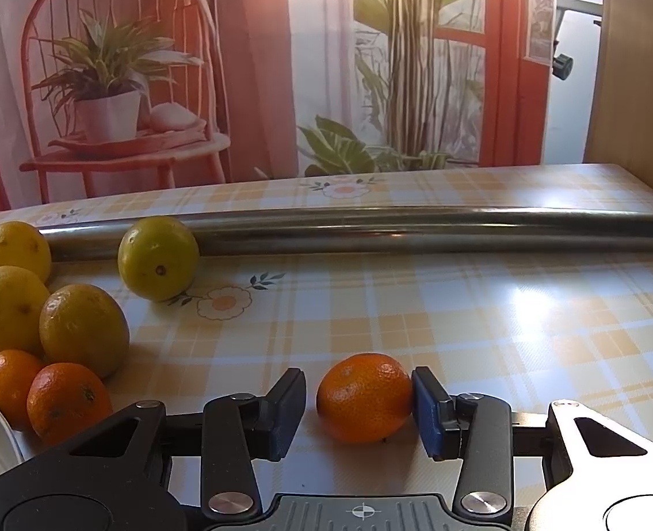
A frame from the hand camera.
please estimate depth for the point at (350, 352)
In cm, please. 20 cm
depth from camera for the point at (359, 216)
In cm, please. 25 cm
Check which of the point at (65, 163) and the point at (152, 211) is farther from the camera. The point at (65, 163)
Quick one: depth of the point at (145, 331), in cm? 22 cm
